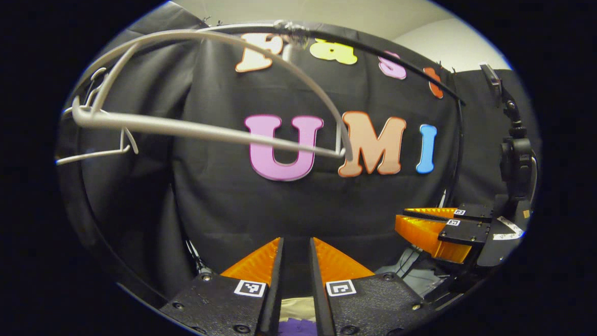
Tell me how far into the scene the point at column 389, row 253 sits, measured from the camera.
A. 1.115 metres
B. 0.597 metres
B
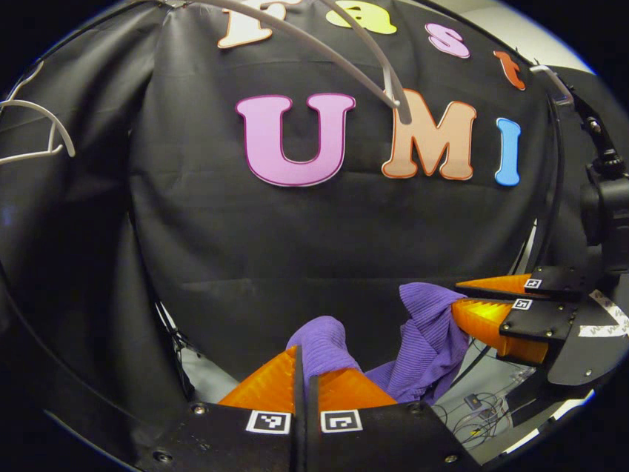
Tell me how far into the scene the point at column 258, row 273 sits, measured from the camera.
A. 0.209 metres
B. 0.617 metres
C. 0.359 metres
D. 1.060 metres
B
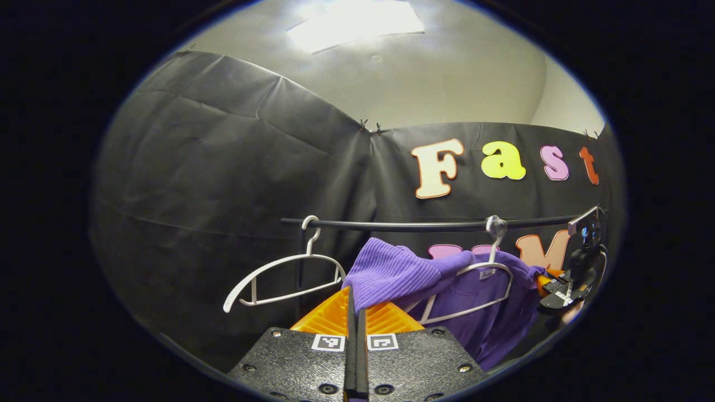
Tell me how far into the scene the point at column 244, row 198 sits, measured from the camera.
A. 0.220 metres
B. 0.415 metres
B
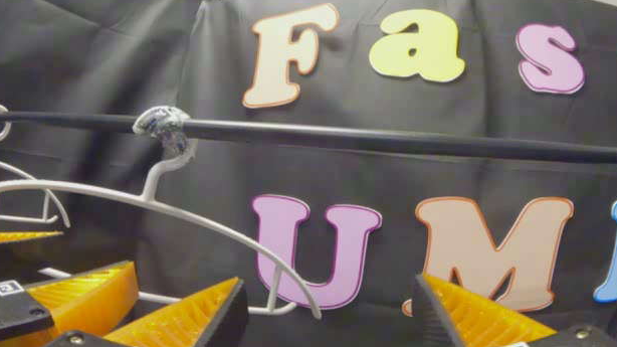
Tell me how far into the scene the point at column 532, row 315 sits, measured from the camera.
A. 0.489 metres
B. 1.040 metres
A
